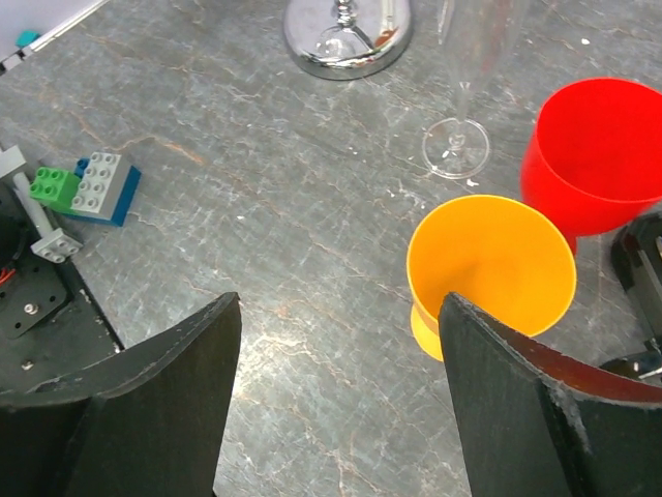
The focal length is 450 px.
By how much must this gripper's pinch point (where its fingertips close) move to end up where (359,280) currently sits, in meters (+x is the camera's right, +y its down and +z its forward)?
(0.023, 0.012, 0.259)

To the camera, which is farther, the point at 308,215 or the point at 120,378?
the point at 308,215

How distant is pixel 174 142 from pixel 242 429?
30.6 cm

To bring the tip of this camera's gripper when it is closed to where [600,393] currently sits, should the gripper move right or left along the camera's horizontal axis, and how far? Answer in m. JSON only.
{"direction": "right", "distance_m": 0.037}

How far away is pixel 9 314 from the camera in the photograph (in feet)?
1.446

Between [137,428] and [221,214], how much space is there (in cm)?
39.1

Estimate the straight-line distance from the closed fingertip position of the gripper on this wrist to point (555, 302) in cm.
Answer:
13.7

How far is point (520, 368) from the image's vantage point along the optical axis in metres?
0.082

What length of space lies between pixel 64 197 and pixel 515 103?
0.449 meters

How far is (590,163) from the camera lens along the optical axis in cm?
30.4

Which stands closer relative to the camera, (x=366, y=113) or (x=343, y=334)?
(x=343, y=334)

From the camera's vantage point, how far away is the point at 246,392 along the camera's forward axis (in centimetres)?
39.1

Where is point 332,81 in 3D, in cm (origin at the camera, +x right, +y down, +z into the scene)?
(0.2, -18.1, 48.5)

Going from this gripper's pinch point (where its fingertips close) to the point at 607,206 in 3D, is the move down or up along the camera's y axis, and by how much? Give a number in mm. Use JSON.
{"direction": "up", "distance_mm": 40}

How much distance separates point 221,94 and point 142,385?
476mm

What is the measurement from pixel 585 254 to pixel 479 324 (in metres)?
0.334

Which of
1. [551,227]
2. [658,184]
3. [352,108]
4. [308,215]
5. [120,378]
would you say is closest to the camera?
[120,378]

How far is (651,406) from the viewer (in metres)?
0.046

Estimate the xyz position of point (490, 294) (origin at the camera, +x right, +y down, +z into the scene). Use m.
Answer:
(0.111, 0.032, 0.306)

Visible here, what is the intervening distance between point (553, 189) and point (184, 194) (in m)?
0.354

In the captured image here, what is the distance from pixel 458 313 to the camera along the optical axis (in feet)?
0.404

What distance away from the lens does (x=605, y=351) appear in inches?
14.03

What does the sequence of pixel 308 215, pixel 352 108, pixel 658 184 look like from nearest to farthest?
pixel 658 184 < pixel 308 215 < pixel 352 108

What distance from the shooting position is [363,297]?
0.402m

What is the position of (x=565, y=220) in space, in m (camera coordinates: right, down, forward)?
(0.143, -0.017, 0.268)

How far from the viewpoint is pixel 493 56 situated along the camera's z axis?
0.299 metres

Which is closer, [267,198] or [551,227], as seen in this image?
[551,227]
